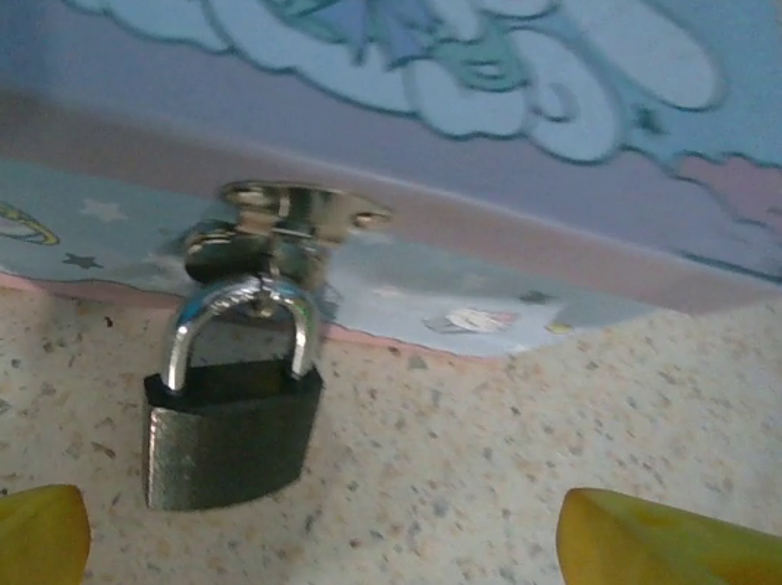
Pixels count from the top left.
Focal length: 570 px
Operator: Which way should the padlock at pixel column 232, row 427 slide to reach the nearer side edge of the photo, left or right?
Robot: left
Operator: To slide the padlock at pixel column 232, row 427 away from the centre of the photo, which side of it should you push on, left or right?
Robot: right
